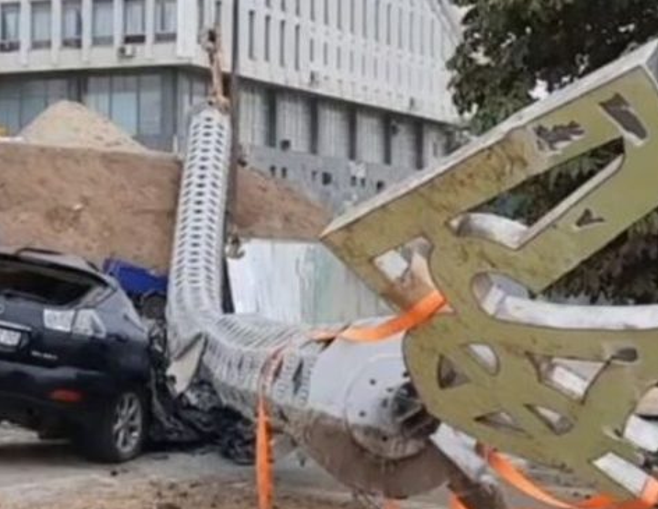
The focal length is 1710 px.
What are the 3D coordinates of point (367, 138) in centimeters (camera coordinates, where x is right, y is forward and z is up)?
(153, 6819, 462)

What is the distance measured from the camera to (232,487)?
1192 cm

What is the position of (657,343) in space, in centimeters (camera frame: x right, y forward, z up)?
(82, 427, -22)

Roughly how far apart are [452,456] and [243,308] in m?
8.41

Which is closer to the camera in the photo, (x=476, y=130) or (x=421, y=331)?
(x=421, y=331)

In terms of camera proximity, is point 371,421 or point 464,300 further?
point 371,421

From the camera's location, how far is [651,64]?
12.5 ft

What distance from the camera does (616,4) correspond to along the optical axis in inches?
458

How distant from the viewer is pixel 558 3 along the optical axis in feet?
37.4

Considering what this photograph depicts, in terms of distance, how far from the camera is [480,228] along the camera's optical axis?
14.3 ft

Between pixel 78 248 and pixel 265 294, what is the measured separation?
17948 millimetres

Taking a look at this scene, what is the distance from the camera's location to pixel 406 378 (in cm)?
535

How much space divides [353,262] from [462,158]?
47 cm

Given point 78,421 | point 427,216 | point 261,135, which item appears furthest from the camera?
point 261,135

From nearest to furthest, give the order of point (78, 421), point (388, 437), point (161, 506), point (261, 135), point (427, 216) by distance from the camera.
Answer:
point (427, 216) → point (388, 437) → point (161, 506) → point (78, 421) → point (261, 135)

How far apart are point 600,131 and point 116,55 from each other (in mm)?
54283

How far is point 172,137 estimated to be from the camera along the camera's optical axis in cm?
5644

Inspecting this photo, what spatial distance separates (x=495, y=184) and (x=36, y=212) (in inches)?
1211

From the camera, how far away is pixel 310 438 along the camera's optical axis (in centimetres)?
594

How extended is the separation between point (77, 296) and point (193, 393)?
8.09ft

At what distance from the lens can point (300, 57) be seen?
6258 centimetres

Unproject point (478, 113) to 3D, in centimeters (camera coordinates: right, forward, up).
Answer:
(106, 1204, 99)

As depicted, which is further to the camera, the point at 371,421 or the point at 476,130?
the point at 476,130
